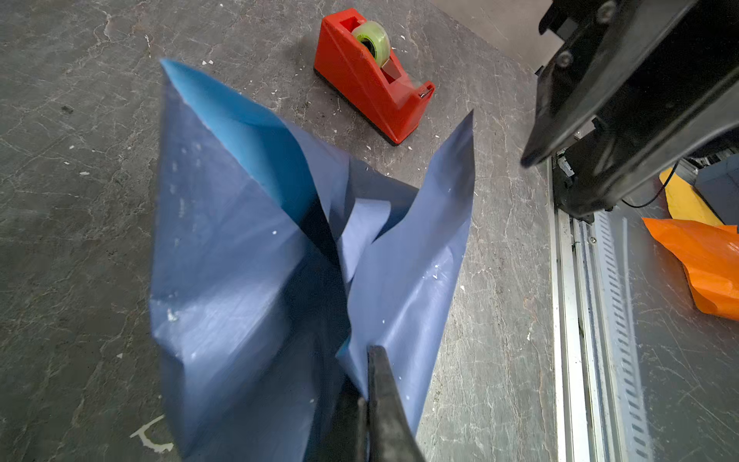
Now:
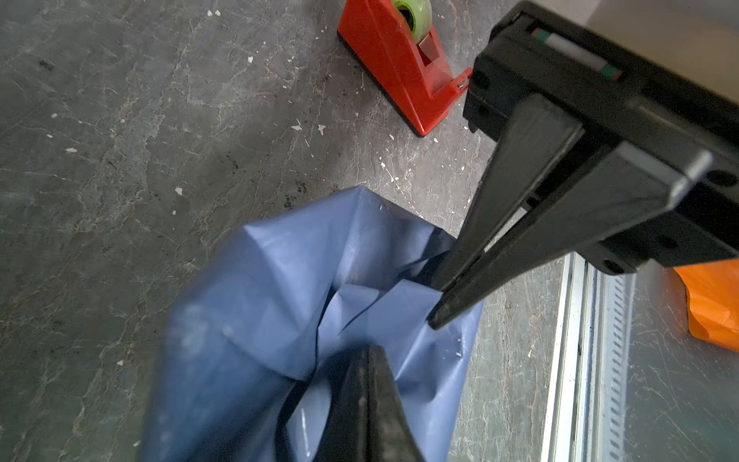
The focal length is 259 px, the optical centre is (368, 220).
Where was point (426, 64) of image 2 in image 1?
[390, 81]
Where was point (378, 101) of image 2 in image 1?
[354, 119]
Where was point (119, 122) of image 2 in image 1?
[126, 149]
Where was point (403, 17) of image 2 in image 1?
[365, 47]
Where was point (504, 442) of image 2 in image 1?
[514, 428]
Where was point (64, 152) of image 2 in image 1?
[78, 175]
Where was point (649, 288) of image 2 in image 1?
[643, 267]
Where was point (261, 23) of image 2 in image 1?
[248, 67]
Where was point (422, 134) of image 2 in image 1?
[396, 143]
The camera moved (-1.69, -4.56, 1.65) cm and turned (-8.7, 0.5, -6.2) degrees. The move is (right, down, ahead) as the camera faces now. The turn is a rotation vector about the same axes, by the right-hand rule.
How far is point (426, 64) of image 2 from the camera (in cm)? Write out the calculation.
In image 1: (390, 81)
Lens distortion: small, but non-square pixels can throw off triangulation
Depth ≈ 27.0 cm
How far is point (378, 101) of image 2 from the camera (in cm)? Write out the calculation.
In image 1: (354, 119)
Lens distortion: small
With the camera's turn undone = (354, 119) rotated by (8.7, -0.5, 6.2) degrees = (365, 69)
Disparity in y = 69 - 101 = -32 px
Pixels from centre = 69 - 220 = -151 px
Depth = (focal length * move down - pixels from centre * move ahead) / disparity = (259 * (-4.56) - (-151) * 1.65) / (-32) = (-1181.04 - (-249.15)) / (-32) = -931.89 / (-32) = 29.1 cm
